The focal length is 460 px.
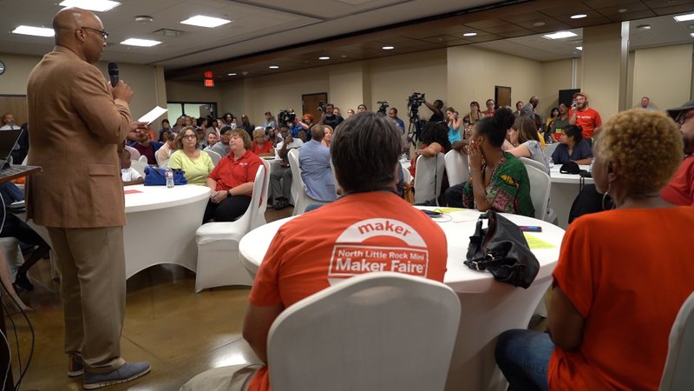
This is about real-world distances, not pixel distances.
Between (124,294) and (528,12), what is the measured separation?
678 cm

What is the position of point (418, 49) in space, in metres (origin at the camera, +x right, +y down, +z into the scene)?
(1.55, -3.17, 10.03)

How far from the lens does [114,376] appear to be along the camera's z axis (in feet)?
6.87

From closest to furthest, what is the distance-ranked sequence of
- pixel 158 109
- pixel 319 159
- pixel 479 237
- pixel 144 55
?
pixel 479 237
pixel 158 109
pixel 319 159
pixel 144 55

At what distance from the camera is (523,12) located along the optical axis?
6805 mm

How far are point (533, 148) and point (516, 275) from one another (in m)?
2.69

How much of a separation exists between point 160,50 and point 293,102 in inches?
170

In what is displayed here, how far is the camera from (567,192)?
3748mm

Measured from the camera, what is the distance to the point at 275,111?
14539 millimetres

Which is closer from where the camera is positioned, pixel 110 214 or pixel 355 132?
pixel 355 132

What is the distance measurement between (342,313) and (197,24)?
8263 mm

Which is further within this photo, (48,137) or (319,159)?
(319,159)

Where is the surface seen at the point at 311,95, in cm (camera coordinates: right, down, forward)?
(-100, -286, 1321)

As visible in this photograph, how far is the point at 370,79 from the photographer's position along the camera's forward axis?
11.6 m

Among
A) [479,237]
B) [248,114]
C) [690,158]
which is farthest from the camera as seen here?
[248,114]

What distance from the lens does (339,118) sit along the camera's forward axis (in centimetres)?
739

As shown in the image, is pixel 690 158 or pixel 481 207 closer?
pixel 690 158

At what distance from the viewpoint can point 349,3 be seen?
6797mm

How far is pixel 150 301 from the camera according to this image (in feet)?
10.3

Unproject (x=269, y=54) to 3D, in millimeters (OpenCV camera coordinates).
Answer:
(-1826, -3315, 10867)

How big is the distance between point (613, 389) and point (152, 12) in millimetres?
7697

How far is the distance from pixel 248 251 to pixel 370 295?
3.07 feet

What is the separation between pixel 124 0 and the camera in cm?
632
